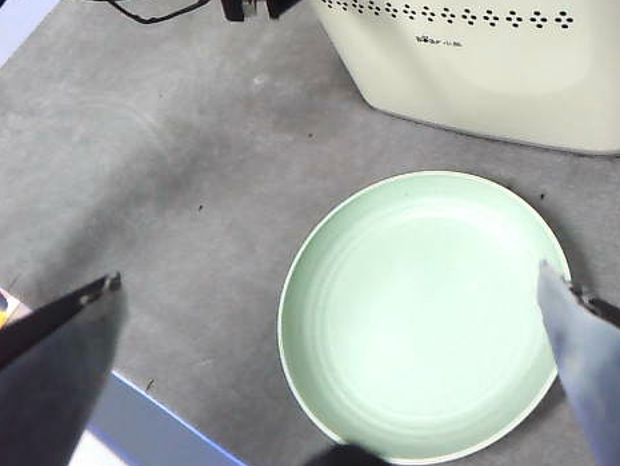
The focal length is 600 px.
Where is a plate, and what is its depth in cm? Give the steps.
Location: (422, 309)
Endpoints: (401, 463), (438, 171)
Size in pixels = √((438 − 401)² + (463 − 171)²) = 294 px
True size ≈ 20.0 cm
Depth = focal length × true size / size in pixels = 600 × 20.0 / 294 = 40.8 cm
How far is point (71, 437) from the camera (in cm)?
10.6
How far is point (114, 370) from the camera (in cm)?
49.4
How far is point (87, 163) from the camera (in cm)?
65.3
